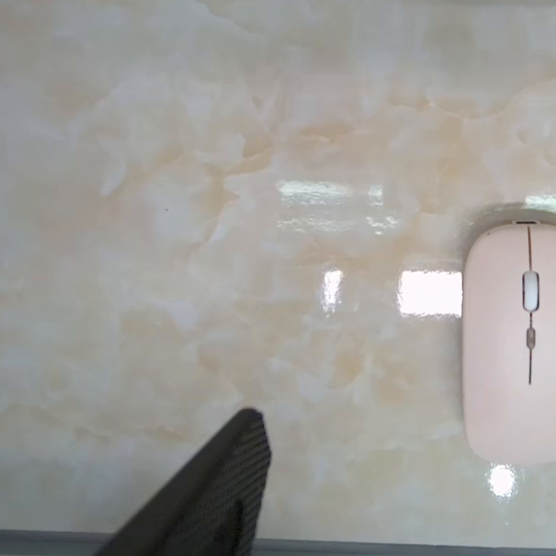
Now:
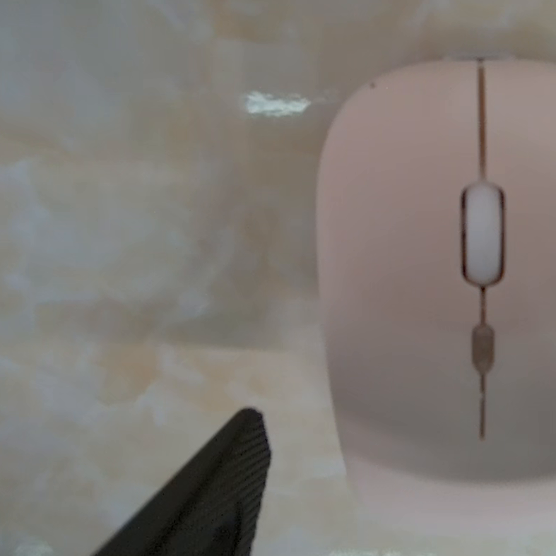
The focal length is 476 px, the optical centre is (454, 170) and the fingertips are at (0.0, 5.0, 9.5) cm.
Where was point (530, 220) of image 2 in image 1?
[550, 287]
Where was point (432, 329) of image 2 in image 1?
[509, 332]
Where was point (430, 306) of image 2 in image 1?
[510, 320]
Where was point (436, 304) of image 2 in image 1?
[511, 320]
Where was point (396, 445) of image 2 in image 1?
[492, 389]
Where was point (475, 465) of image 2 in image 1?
[526, 399]
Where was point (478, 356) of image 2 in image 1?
[528, 341]
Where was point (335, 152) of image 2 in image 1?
[471, 260]
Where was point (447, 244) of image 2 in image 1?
[517, 295]
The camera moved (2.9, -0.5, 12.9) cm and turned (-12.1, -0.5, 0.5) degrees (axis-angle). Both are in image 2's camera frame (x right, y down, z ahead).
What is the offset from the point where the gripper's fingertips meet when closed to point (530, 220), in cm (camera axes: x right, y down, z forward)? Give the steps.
Match in image 1: (550, 287)
Lens distortion: small, but non-square pixels can throw off triangulation
Depth by eye ≈ 7.7 cm
Right of the camera = (x − centre x) × depth ÷ focal length = (530 − 454) × 7.7 ÷ 476 = 1.2 cm
Down from the camera = (y − centre y) × depth ÷ focal length = (220 − 170) × 7.7 ÷ 476 = 0.8 cm
Offset = (right, down, depth) − fingertips = (1.2, 0.8, 7.7) − (0.0, 5.0, 9.5) = (1.2, -4.2, -1.8) cm
Between the fingers? no
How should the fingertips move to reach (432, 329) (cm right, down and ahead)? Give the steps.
Match in image 1: (509, 332)
Lens distortion: small, but non-square pixels can throw off triangulation
Depth by eye ≈ 8.1 cm
Right of the camera ≈ -0.4 cm
Down from the camera ≈ 2.5 cm
Offset = (right, down, depth) − fingertips = (-0.4, 2.5, 8.1) − (0.0, 5.0, 9.5) = (-0.4, -2.5, -1.4) cm
Between the fingers? no
